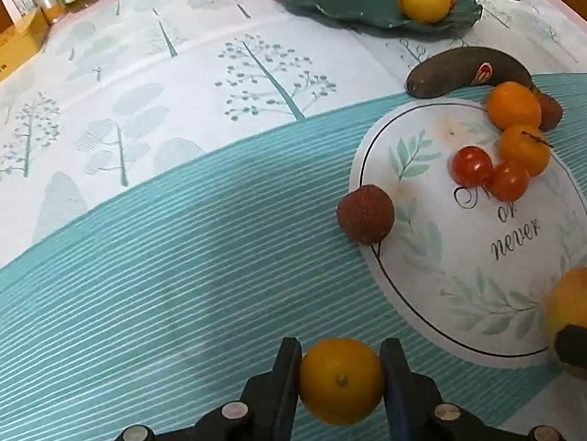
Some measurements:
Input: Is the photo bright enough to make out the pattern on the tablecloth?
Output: Yes, the lighting is bright enough to show the tree pattern clearly.
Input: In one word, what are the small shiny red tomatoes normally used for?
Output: eating
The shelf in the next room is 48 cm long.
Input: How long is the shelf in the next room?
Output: 48 cm
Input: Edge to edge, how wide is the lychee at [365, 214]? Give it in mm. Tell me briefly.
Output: Maybe 29 mm.
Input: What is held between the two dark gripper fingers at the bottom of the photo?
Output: a round orange-yellow fruit
